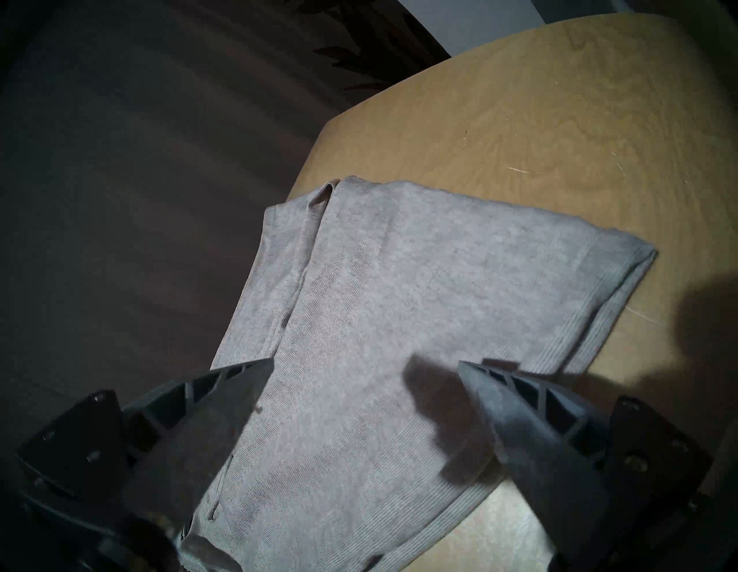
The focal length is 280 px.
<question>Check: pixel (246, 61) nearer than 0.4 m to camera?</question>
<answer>No</answer>
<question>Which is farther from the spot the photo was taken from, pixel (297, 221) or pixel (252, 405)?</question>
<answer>Pixel (297, 221)</answer>
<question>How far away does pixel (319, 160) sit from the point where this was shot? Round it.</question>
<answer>0.47 m</answer>
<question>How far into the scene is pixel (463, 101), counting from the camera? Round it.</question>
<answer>0.23 m</answer>
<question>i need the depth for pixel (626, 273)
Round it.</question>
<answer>0.09 m</answer>
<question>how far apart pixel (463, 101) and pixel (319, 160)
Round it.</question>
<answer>0.30 m</answer>
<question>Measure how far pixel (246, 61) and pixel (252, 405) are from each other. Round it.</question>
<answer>1.13 m</answer>
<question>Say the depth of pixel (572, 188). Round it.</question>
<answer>0.13 m</answer>
